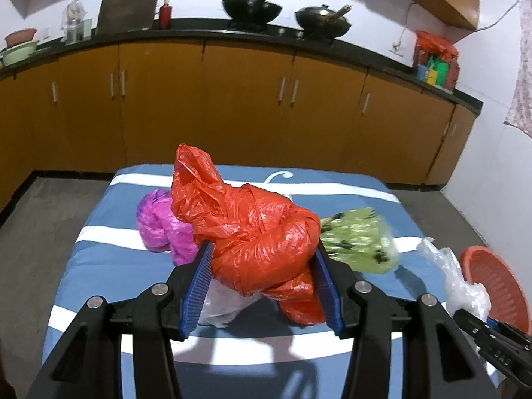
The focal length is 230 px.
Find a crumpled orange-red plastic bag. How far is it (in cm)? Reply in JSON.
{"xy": [256, 227], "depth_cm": 11.6}
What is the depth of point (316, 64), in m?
0.899
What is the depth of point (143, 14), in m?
0.977
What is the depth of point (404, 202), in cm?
133.6
